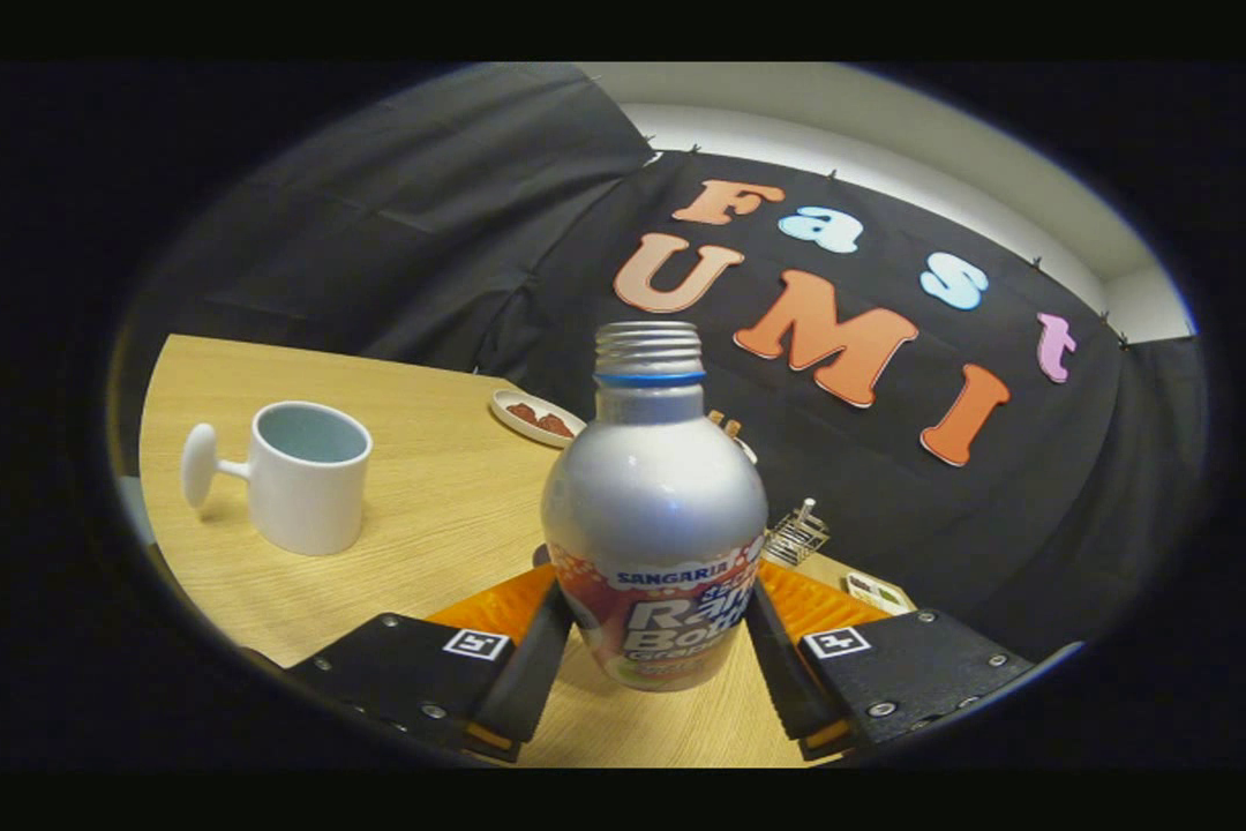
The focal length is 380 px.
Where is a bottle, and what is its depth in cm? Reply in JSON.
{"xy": [655, 498], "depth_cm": 8.5}
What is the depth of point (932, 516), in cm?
69.0
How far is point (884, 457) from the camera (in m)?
0.735
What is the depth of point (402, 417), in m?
0.403
